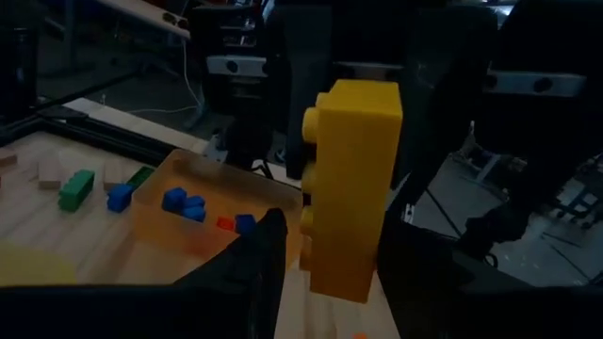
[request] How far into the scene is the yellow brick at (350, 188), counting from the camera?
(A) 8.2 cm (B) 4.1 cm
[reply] A
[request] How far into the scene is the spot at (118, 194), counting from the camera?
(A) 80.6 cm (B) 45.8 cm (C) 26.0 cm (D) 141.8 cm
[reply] B
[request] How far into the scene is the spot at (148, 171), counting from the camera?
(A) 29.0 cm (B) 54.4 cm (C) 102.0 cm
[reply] B
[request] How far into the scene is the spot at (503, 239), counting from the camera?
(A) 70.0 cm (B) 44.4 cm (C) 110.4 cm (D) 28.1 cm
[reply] A
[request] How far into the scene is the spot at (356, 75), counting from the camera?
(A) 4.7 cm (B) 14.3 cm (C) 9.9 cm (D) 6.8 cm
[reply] B
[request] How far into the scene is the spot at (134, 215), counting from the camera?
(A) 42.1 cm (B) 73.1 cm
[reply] A
